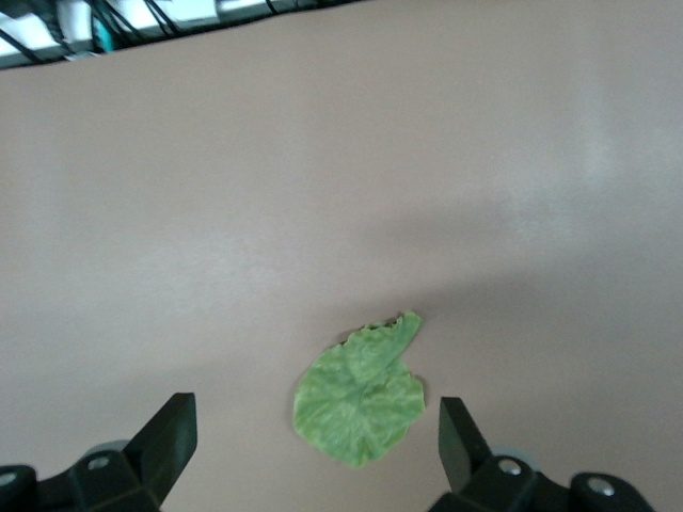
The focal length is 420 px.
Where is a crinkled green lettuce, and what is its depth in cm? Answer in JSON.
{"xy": [359, 399], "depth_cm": 36.7}
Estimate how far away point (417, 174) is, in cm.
36.7
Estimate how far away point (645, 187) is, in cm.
36.5
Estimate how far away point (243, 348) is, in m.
0.371
